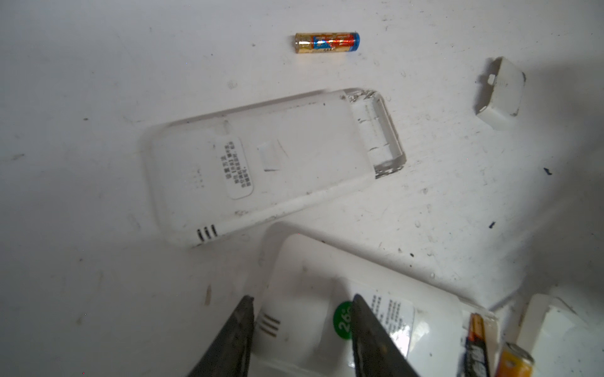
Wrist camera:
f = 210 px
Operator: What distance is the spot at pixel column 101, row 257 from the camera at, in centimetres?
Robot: It's 9.6 centimetres away.
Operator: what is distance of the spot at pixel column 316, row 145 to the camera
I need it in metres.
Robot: The spot at pixel column 316, row 145 sits about 0.110 metres away.
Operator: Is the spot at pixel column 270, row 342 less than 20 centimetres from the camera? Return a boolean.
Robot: True
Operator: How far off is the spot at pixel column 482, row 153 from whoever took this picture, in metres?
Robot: That's 0.150 metres.
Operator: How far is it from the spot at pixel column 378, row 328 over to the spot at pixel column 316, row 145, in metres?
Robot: Around 0.077 metres.
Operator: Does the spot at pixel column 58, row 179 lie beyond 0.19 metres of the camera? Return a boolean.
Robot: False
